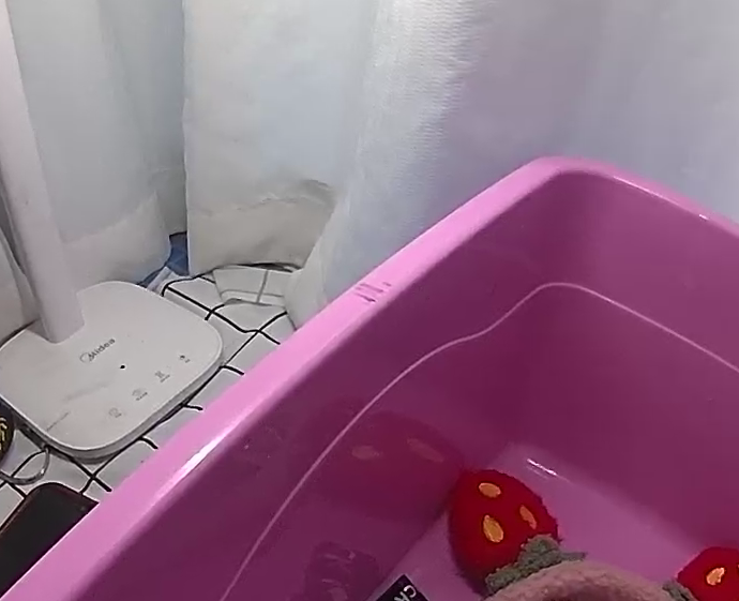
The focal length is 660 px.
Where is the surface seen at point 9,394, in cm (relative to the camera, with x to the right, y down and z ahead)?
(-23.6, 5.3, 38.4)

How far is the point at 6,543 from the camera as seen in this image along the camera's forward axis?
0.314m

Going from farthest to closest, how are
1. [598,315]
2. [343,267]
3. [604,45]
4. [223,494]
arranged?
[343,267], [598,315], [604,45], [223,494]

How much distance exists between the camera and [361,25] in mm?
399

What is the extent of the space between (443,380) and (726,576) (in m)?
0.197

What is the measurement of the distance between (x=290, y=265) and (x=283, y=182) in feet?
0.240

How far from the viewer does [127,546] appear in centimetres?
13.5

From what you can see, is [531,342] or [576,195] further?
[531,342]

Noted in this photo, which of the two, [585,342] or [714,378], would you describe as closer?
[714,378]

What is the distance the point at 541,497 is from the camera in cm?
33.4

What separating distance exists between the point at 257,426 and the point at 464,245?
10.8cm

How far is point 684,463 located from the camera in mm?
329

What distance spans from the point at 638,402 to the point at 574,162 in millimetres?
131

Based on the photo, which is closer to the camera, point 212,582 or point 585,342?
point 212,582

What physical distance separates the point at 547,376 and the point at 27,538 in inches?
12.11

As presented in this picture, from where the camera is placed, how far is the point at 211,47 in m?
0.380

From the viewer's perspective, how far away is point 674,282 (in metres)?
0.299

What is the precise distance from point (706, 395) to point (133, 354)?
0.347 metres

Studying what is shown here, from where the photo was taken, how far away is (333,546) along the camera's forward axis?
23.8 centimetres

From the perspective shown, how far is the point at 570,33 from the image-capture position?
0.896ft

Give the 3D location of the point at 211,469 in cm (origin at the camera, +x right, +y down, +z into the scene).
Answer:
(-3.9, 4.2, 15.6)

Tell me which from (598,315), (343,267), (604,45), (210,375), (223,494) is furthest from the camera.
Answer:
(210,375)

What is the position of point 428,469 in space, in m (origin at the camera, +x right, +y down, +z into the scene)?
(0.028, 0.077, 0.296)
